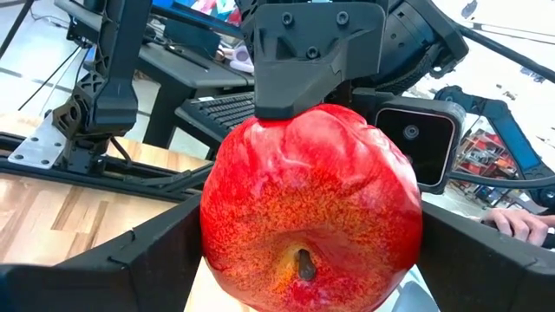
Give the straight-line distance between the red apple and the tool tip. Approximately 34mm.
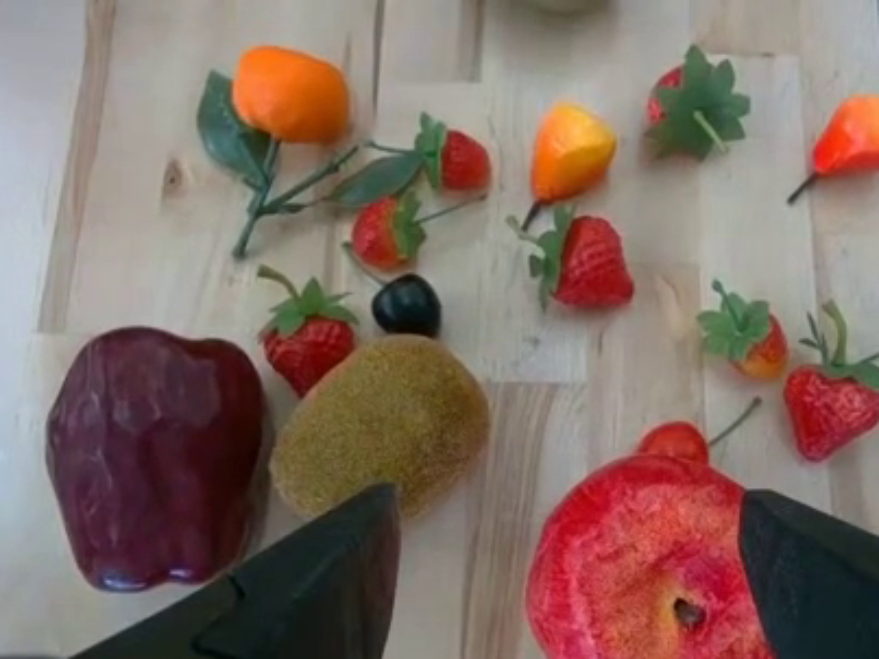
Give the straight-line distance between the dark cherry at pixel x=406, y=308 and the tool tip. Approximately 159mm.
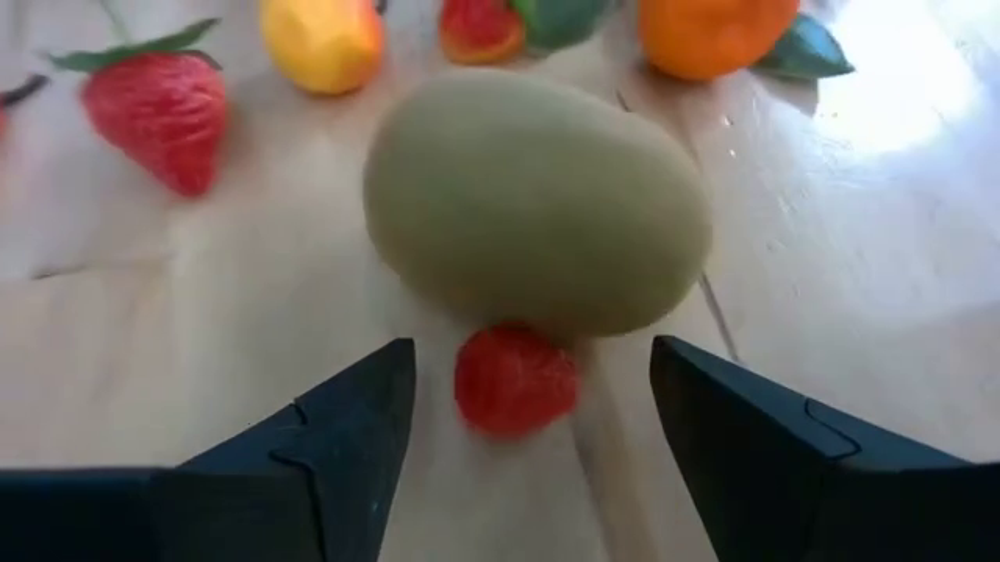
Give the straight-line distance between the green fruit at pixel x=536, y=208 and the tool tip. Approximately 36mm.
